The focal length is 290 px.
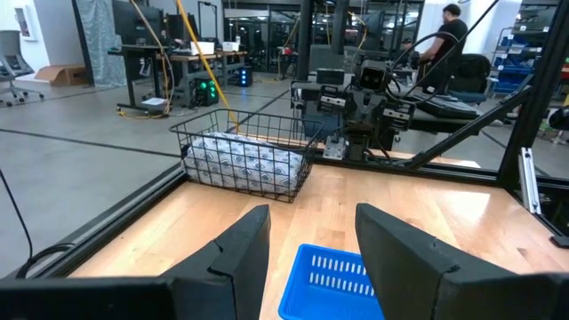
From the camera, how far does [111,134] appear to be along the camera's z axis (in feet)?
10.59

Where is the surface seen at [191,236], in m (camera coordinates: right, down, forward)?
(-0.152, 0.116, 0.457)

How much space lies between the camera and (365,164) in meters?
0.73

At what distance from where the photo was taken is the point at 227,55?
4894 millimetres

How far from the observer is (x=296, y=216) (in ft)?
1.72

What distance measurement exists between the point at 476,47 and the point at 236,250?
5.72m

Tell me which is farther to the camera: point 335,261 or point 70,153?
point 70,153

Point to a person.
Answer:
(449, 36)

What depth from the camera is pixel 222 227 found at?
48.4cm

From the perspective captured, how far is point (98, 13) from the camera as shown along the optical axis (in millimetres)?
4498

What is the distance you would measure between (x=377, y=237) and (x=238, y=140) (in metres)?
0.49

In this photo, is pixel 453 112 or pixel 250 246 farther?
pixel 453 112

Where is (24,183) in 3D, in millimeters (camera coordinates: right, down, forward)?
(-1988, 155, 2155)

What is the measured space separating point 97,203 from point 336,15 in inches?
76.81

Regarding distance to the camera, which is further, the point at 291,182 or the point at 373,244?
the point at 291,182

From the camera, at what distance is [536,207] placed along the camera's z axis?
0.59 m

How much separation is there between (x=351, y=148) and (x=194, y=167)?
0.39 m

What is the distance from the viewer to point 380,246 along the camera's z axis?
0.275ft
